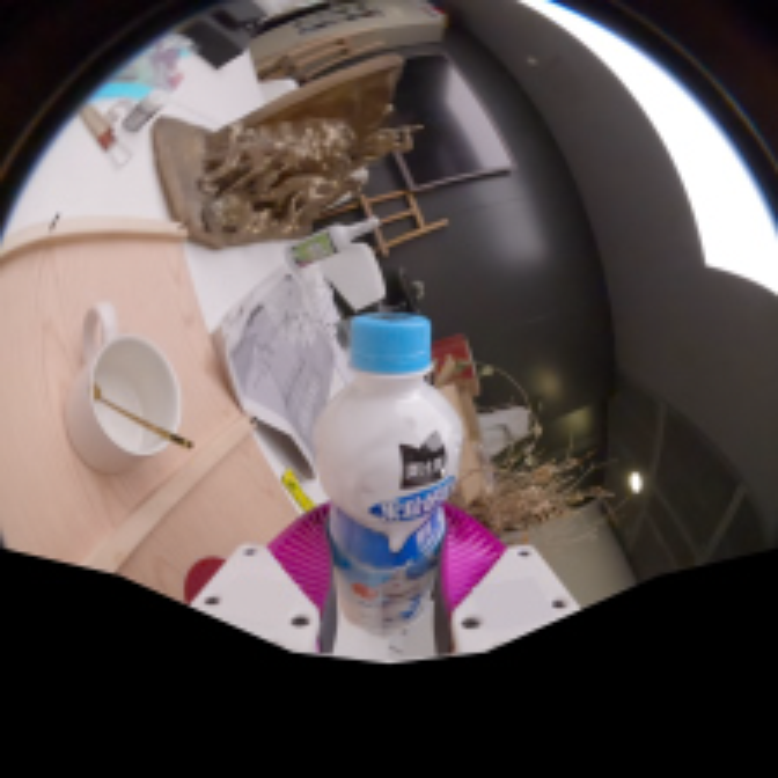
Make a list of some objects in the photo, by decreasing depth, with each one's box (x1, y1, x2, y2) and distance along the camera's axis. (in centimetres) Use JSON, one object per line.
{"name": "small wooden easel", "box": [323, 191, 448, 257], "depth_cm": 199.2}
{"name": "yellow marker", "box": [281, 469, 316, 511], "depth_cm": 41.5}
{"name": "red round object", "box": [184, 556, 226, 604], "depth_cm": 20.6}

